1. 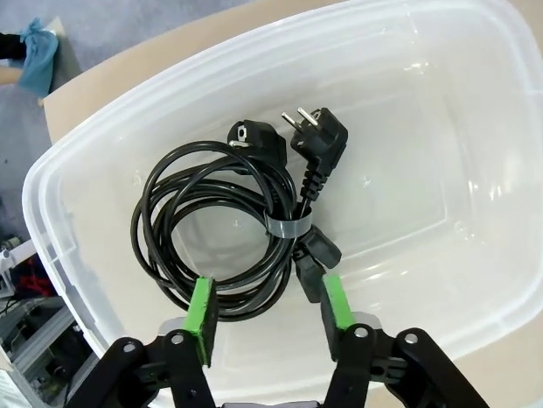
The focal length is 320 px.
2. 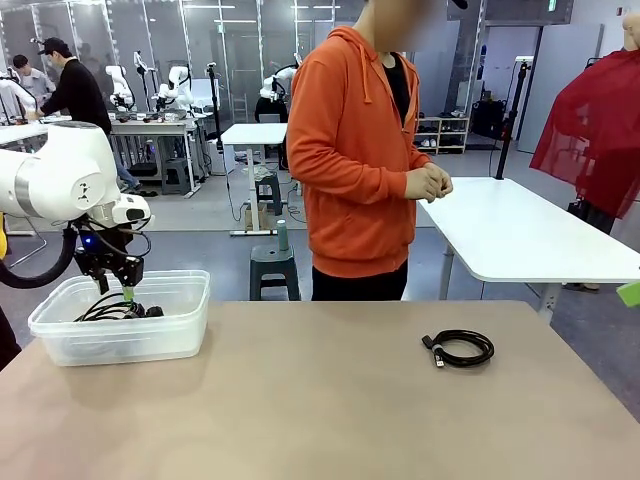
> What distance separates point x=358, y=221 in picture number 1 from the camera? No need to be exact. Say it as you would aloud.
Two hundred fifty-eight millimetres.
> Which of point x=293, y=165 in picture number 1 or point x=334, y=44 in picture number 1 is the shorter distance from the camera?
Point x=334, y=44 in picture number 1.
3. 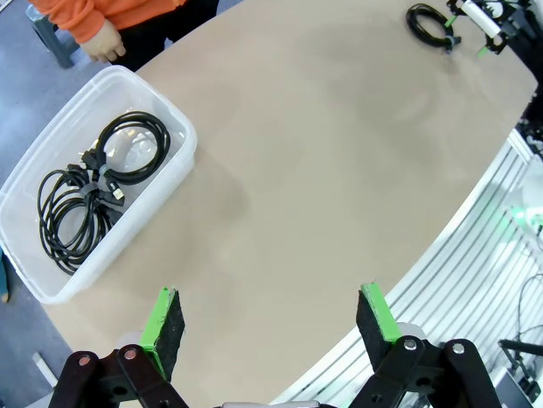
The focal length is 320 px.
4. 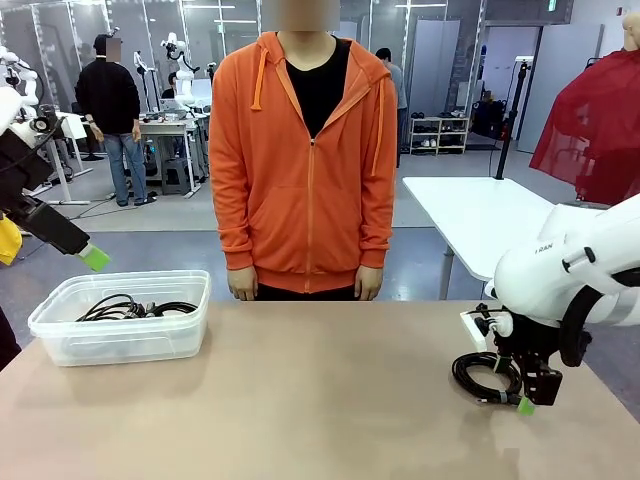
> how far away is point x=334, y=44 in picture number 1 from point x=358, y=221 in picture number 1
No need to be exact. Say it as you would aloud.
One hundred forty-two millimetres.
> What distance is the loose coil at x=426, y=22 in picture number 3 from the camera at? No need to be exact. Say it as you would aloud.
Five hundred ninety-six millimetres.
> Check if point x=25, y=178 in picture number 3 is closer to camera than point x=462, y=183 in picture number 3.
Yep.
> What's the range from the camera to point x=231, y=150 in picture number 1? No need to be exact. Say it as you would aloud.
One hundred eighty-four millimetres.
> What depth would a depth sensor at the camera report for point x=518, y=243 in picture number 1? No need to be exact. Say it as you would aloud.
One hundred seventy-seven millimetres.
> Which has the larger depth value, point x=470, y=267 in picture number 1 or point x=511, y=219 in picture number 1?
Point x=470, y=267 in picture number 1.
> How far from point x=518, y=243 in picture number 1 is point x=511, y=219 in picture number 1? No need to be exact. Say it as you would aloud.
Nineteen millimetres.
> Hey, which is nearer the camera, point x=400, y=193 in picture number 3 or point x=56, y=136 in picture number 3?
Point x=56, y=136 in picture number 3.
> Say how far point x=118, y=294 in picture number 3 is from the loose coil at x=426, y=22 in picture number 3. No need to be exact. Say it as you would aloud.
Eight hundred forty-seven millimetres.
